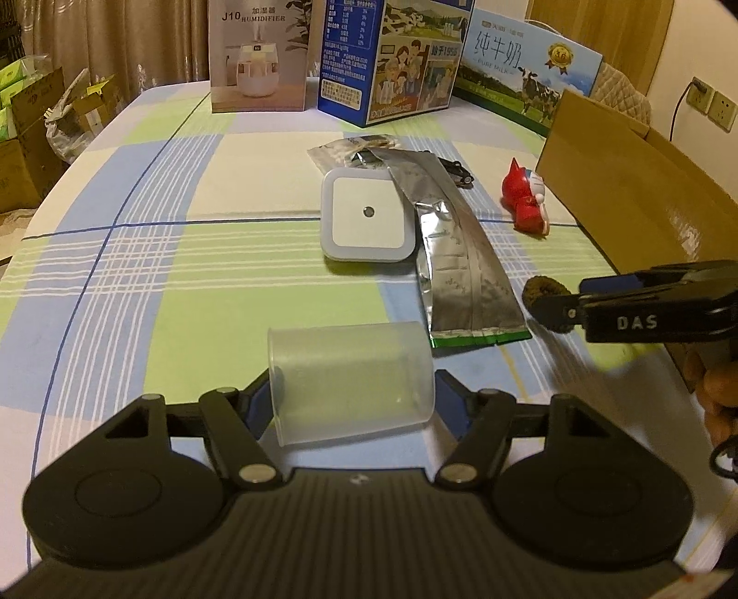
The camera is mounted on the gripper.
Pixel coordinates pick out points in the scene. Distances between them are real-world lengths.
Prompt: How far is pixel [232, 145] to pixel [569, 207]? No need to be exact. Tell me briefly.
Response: About 40 cm apart.

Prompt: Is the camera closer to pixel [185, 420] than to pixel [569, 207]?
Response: yes

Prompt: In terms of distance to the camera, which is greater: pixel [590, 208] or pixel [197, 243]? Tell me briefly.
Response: It's pixel [590, 208].

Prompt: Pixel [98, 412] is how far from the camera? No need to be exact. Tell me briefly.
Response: Pixel [98, 412] sits about 14 cm away.

